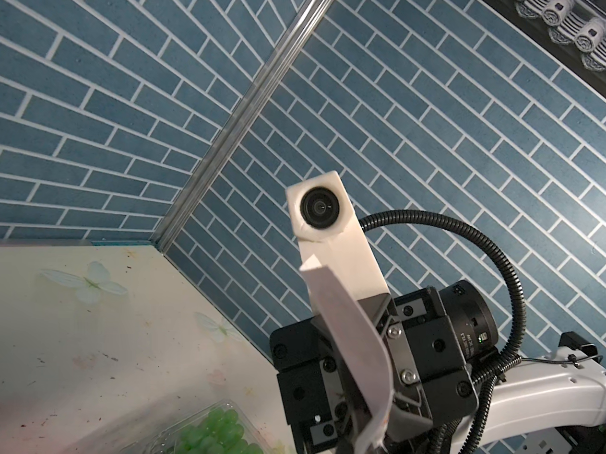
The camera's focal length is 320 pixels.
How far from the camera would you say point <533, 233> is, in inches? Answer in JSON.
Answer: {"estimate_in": 22.0}
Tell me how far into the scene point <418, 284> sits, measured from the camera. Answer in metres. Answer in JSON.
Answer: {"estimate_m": 0.635}
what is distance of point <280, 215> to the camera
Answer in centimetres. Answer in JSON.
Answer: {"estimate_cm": 73.7}
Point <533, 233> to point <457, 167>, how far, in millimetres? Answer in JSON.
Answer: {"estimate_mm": 189}
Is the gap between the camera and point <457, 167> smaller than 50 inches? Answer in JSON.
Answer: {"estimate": true}
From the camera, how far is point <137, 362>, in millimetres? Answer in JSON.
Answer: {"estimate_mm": 499}
